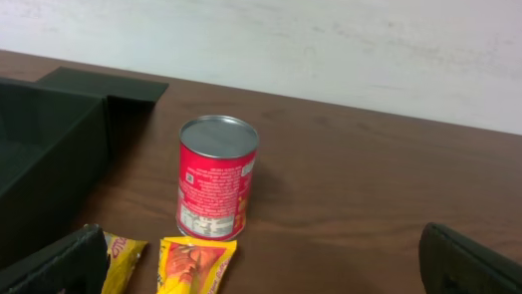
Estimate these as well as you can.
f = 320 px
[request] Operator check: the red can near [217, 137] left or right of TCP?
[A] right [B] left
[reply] [B] left
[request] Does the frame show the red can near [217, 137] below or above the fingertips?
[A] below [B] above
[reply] [B] above
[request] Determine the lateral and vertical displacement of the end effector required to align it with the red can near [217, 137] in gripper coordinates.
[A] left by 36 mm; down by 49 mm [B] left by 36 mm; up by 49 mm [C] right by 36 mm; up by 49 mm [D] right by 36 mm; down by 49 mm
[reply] [A] left by 36 mm; down by 49 mm
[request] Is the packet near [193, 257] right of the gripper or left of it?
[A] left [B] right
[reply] [A] left
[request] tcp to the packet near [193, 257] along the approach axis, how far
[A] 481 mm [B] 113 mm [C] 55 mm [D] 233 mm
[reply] [B] 113 mm
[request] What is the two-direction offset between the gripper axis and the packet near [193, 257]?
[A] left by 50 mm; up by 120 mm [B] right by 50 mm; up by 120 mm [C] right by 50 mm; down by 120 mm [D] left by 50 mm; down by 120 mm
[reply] [D] left by 50 mm; down by 120 mm
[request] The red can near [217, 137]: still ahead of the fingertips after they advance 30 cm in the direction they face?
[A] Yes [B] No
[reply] [B] No
